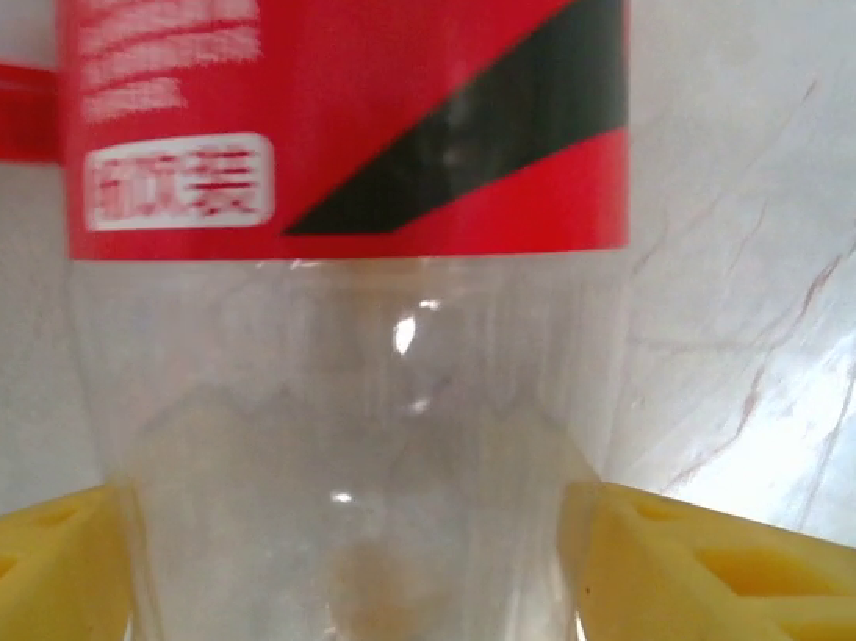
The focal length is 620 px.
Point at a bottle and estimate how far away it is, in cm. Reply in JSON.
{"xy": [346, 119], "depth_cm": 6.4}
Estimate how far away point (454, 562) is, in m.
0.114
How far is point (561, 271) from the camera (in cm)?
10.9
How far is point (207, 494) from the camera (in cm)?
11.9
